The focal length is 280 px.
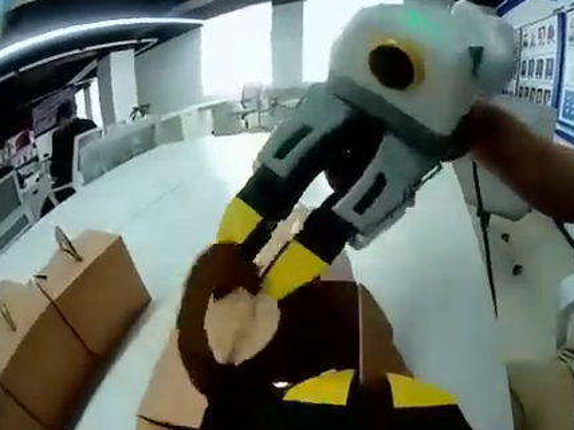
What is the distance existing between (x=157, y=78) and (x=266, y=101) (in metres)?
2.54

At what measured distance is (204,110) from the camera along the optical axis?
4.31 m

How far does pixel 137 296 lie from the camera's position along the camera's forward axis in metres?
0.27

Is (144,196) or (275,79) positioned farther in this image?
(275,79)

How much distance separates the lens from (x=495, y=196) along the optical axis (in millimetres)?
1036

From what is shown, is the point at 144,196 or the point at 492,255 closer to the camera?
the point at 144,196

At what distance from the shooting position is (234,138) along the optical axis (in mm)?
1027

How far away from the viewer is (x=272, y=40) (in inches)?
158.12

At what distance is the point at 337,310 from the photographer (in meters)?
0.15

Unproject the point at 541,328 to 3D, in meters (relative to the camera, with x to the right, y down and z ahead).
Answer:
(1.060, 0.480, 0.770)

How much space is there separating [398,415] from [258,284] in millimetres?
88

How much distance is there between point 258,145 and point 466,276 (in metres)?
0.73

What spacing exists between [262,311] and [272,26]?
4900mm

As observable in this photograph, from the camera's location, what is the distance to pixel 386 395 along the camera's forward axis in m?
0.09

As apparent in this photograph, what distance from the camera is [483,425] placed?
11.2 centimetres

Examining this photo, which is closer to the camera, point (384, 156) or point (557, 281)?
point (384, 156)

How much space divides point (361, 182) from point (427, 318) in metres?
0.15

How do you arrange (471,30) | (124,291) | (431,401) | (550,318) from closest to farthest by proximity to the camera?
(431,401)
(471,30)
(124,291)
(550,318)

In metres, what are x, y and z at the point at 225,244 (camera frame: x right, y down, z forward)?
(-0.030, 0.014, 0.136)

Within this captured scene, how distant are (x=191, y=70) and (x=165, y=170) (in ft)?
15.99

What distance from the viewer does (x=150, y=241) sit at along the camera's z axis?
40.7 centimetres

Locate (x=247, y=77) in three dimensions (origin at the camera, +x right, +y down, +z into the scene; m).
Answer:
(-0.799, -2.335, 4.429)

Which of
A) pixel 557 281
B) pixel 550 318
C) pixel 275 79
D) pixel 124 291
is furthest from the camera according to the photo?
pixel 275 79
